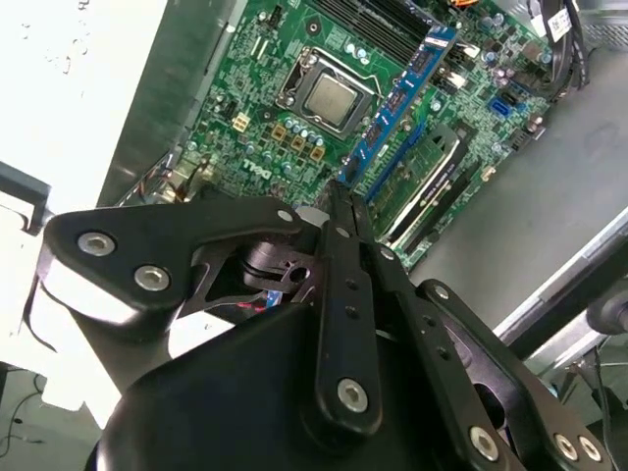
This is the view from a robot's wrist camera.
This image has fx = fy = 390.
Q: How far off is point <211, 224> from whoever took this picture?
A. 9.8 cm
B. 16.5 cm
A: A
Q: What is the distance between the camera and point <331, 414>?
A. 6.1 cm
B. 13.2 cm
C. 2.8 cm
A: A
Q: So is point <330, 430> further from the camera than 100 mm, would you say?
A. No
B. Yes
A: A
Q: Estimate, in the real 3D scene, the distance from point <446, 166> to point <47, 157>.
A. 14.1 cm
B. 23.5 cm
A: B
